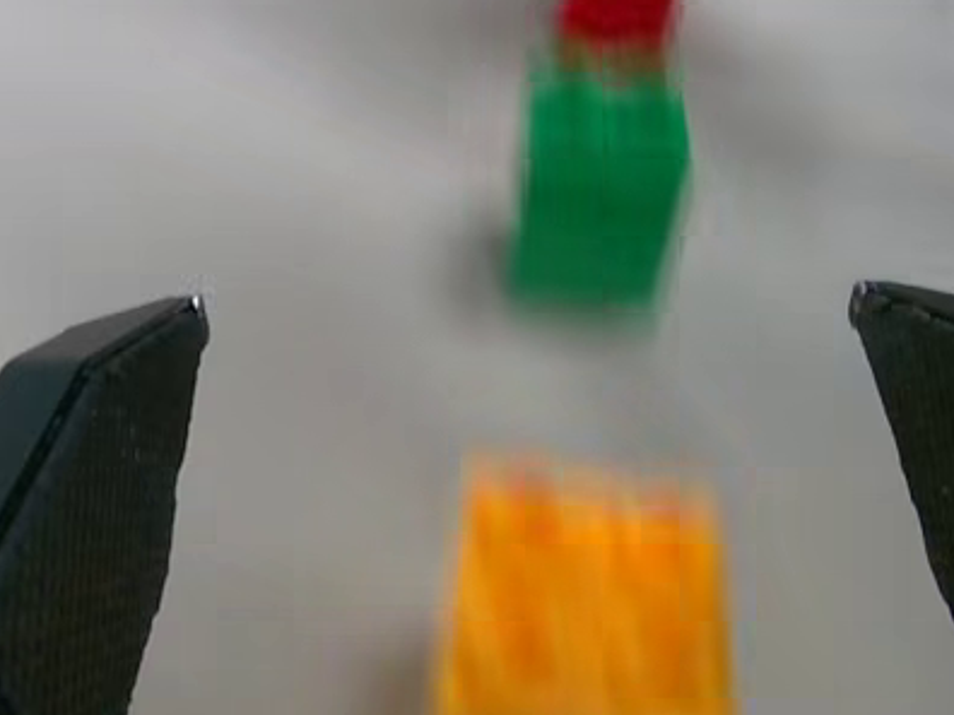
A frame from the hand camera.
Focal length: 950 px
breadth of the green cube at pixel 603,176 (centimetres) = 3.0
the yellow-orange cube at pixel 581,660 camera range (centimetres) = 10.6
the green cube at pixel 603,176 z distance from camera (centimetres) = 17.4
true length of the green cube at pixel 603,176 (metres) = 0.046
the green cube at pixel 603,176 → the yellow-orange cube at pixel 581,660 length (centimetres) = 9.2
